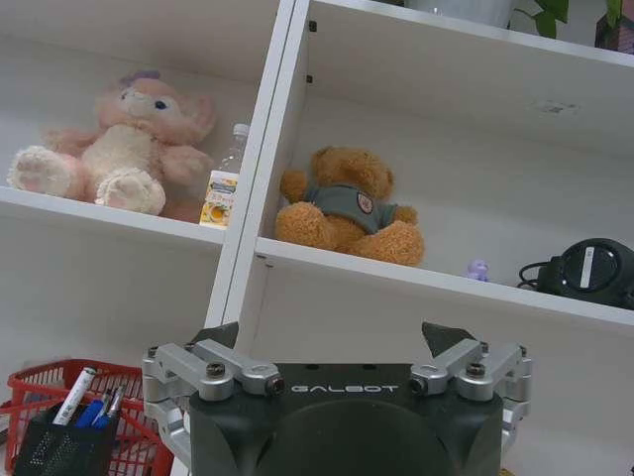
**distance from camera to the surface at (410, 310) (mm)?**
approx. 693 mm

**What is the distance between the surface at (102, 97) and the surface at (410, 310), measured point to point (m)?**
approx. 0.643 m

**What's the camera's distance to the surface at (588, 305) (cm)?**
approx. 46.1 cm

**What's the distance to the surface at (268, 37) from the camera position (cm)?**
approx. 60.8 cm

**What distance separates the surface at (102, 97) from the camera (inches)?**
approx. 25.4 in

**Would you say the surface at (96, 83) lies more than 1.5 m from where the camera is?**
no

